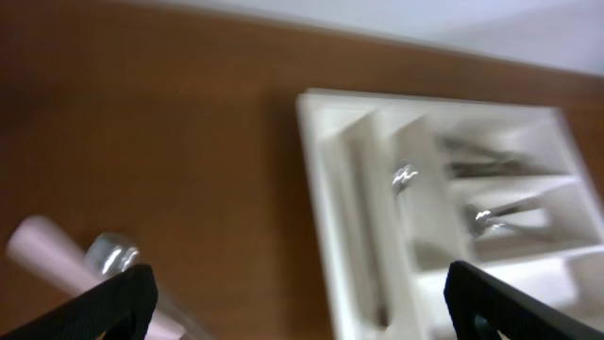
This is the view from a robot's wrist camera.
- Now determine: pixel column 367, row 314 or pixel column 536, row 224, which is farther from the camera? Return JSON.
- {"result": "pixel column 536, row 224"}
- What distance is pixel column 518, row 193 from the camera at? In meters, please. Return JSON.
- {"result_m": 0.458}
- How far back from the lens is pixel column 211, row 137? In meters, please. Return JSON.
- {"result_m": 0.368}
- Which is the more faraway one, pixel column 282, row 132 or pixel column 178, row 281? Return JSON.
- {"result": "pixel column 282, row 132"}
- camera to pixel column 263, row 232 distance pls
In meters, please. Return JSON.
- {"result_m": 0.342}
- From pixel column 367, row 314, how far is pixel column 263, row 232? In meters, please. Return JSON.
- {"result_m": 0.147}
